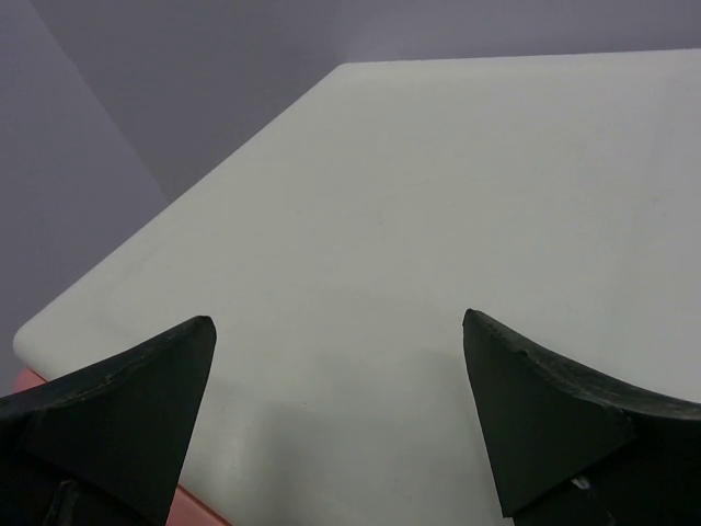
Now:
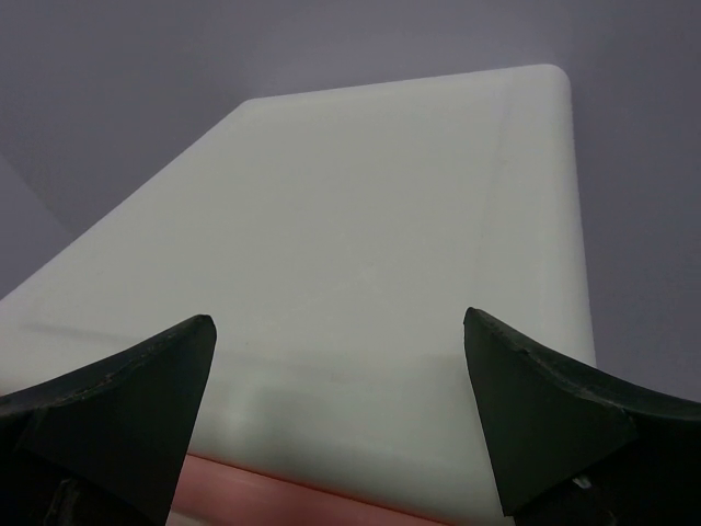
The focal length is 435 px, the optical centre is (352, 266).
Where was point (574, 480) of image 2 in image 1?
on the gripper
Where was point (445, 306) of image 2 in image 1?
hidden
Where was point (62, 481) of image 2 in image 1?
on the gripper
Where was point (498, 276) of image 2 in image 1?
[637, 331]
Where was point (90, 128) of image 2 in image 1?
[160, 89]
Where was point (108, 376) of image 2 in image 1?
on the gripper
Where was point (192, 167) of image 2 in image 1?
[265, 146]
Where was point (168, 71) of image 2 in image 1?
[240, 32]
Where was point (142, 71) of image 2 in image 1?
[214, 32]
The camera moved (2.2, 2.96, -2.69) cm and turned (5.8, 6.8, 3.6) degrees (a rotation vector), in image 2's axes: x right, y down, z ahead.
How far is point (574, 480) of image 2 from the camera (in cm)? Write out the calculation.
Match in image 1: it moves with the camera, so can't triangulate
Estimated depth ≈ 7.5 cm
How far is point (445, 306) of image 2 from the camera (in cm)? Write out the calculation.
Match in image 1: hidden, so can't triangulate
Estimated depth ≈ 18.7 cm
